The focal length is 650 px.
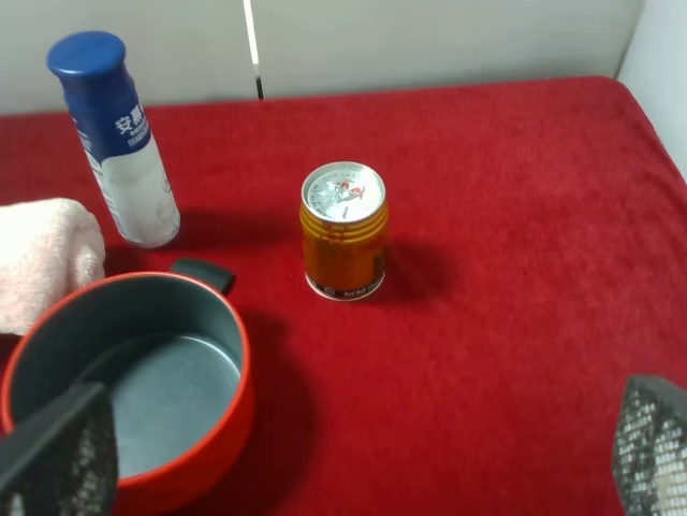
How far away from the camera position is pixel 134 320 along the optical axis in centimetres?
46.8

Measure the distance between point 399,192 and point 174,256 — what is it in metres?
0.203

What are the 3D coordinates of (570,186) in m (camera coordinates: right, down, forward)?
(0.201, -0.065, 0.589)

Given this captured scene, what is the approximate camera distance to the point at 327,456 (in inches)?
16.94

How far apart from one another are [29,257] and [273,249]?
0.182m

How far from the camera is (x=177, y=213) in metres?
0.548

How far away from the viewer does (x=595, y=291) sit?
1.687 feet

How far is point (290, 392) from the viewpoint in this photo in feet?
1.506

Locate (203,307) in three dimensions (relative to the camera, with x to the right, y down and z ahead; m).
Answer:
(-0.098, 0.034, 0.452)

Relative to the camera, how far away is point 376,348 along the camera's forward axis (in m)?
0.482

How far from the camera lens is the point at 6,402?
1.251 feet

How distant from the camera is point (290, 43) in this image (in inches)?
25.65

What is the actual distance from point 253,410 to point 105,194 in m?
0.202

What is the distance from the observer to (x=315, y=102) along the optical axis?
66.8 cm

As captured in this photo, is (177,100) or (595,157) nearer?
(595,157)

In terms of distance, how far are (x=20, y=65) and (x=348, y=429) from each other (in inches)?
18.89

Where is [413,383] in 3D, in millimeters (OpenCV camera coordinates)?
(48, 88, 464)

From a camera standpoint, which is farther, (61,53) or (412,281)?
(412,281)

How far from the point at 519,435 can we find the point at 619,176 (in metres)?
0.281

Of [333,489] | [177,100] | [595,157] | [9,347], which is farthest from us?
[177,100]

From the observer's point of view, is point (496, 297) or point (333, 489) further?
point (496, 297)

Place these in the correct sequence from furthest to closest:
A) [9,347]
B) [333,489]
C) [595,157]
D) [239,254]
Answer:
[595,157] → [239,254] → [9,347] → [333,489]

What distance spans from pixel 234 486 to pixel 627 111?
512 millimetres
